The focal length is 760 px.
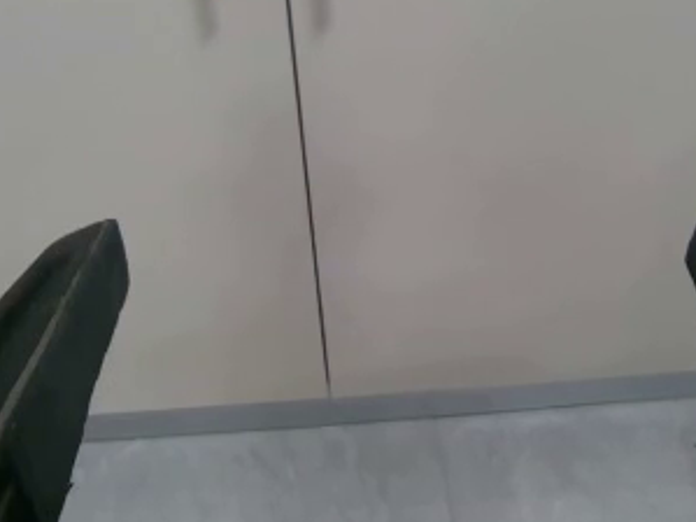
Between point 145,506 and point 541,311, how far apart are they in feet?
1.64

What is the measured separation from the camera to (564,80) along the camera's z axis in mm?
595

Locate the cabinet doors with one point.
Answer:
[548,82]

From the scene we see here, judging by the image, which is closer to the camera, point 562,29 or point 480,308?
point 562,29

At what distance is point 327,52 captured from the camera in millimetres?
564

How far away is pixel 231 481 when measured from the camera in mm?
881

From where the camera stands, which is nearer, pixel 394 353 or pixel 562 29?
pixel 562 29

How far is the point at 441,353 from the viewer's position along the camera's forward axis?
2.612 ft

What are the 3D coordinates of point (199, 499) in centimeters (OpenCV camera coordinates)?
(-17.2, 27.7, 86.5)

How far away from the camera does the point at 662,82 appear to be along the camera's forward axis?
23.71 inches

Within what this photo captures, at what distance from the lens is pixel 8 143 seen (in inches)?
23.22

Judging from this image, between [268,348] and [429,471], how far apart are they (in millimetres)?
262

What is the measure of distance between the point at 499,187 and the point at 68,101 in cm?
35.9

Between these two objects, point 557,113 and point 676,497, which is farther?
point 676,497

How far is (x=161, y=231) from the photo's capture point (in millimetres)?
659

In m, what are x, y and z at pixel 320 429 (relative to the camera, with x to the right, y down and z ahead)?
(-0.033, 0.207, 0.918)

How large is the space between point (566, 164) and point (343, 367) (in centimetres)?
31.5

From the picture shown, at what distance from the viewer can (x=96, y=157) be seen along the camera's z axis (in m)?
0.61
